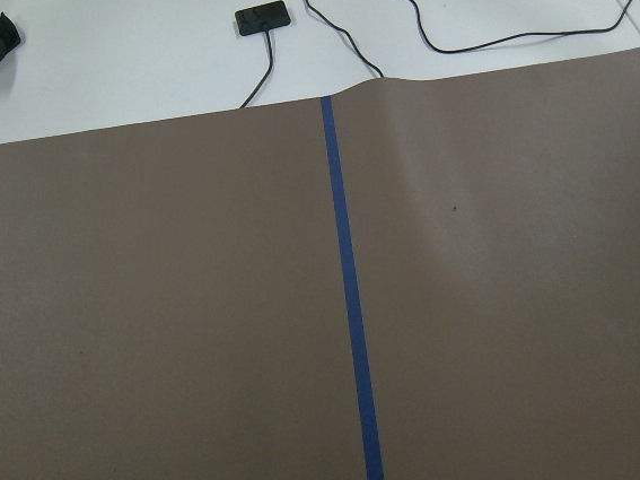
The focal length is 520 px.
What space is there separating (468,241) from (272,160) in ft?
0.605

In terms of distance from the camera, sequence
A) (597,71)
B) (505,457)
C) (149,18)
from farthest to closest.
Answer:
(149,18), (597,71), (505,457)

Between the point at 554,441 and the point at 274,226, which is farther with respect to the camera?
the point at 274,226

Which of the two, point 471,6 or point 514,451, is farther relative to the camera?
point 471,6

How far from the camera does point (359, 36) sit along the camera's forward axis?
0.721 m

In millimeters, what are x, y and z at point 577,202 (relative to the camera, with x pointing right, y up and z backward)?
(201, 29, -404)

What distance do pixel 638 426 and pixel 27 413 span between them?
1.315ft

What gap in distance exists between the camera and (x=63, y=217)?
461 mm

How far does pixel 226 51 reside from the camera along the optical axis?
736 mm

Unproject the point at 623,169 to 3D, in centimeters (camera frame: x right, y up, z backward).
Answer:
(24.4, 5.6, -41.5)

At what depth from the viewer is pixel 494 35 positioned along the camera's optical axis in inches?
27.14

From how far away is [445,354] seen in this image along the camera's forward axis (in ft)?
1.155

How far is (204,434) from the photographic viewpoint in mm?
343

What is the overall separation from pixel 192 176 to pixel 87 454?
235mm

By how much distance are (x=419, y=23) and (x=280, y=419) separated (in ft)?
1.927

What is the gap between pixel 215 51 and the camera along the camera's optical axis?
73.9 cm

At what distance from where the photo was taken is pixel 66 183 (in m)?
0.482

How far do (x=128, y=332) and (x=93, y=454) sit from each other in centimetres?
8.6

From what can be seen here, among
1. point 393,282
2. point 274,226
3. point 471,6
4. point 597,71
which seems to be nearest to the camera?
point 393,282

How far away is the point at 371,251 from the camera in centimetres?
40.3

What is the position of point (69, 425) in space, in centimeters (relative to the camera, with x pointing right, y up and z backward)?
(-17.0, -12.6, -35.9)

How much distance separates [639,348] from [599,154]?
0.169m

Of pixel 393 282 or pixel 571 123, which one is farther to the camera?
pixel 571 123
